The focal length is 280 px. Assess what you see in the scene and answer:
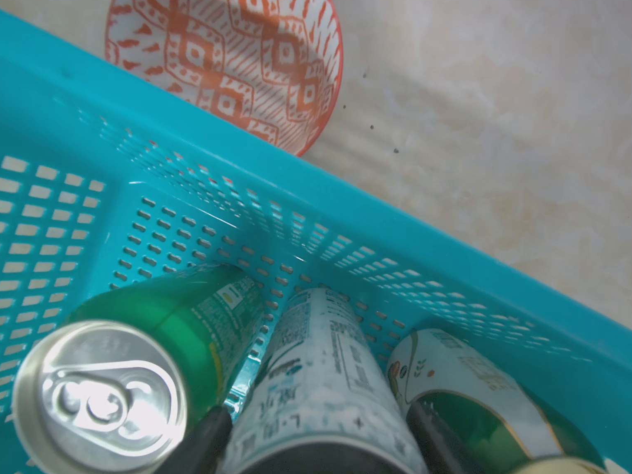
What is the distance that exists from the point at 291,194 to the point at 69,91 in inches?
3.27

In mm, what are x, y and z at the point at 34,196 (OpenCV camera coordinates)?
(-144, -19, 145)

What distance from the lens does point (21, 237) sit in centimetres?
14.8

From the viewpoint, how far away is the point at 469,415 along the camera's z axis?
11.8cm

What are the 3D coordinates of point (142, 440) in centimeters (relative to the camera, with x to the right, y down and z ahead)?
(-5.7, 6.3, 9.0)

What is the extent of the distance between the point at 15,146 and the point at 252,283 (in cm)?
13.1

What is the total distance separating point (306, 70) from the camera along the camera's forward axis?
169 millimetres

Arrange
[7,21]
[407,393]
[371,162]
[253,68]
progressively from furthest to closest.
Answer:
1. [371,162]
2. [253,68]
3. [407,393]
4. [7,21]

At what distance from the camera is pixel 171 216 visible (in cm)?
20.2

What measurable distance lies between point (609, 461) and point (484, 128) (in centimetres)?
18.4

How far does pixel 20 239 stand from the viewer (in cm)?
14.8

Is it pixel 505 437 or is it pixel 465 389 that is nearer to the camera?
pixel 505 437

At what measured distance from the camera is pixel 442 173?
197 mm

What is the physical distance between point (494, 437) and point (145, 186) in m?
0.234

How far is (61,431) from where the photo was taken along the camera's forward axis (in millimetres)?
90

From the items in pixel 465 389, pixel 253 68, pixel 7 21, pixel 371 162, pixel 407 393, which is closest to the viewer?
pixel 7 21

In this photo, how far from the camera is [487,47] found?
192mm

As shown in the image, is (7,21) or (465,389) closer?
(7,21)

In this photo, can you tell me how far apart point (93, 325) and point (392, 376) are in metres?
0.166

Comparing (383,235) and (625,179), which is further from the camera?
(625,179)

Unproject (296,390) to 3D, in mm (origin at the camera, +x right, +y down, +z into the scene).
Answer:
(-5, 41, 78)

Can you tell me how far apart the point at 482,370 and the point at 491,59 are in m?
0.188

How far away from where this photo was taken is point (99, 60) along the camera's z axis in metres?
0.100
